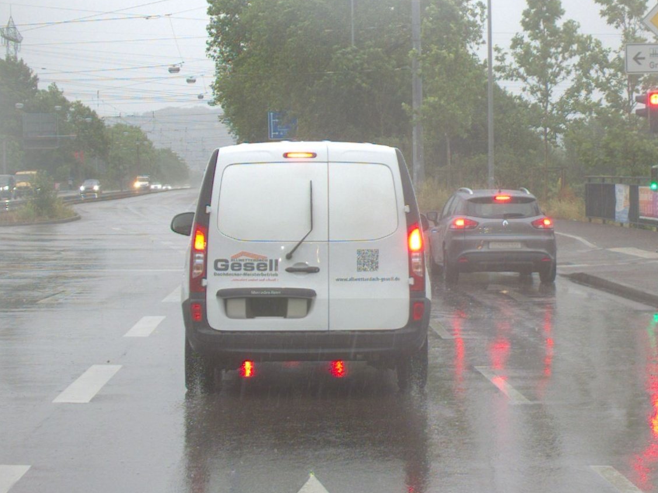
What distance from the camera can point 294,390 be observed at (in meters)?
13.7

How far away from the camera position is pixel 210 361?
1381cm

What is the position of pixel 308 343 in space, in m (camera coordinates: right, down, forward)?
(-0.14, 0.66, 13.65)

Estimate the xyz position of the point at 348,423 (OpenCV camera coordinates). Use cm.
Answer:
(14, 120, 1367)

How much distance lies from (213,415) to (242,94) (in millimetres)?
2181

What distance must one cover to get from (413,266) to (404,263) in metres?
0.06

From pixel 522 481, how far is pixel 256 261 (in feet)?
13.1

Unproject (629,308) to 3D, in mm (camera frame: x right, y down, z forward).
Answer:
(5976, 1234, 39644)

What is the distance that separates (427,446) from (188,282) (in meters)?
1.98

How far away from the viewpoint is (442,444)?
13.7 metres

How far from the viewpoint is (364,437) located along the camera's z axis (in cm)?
1368

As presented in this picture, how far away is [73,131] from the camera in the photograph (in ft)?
44.6

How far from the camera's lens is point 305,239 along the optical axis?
1366cm

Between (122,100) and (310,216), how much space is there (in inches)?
59.3

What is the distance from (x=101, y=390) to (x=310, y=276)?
192 cm

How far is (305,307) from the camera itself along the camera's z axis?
13635 mm

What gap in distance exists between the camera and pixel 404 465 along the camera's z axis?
1369cm

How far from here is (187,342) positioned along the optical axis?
1361 cm
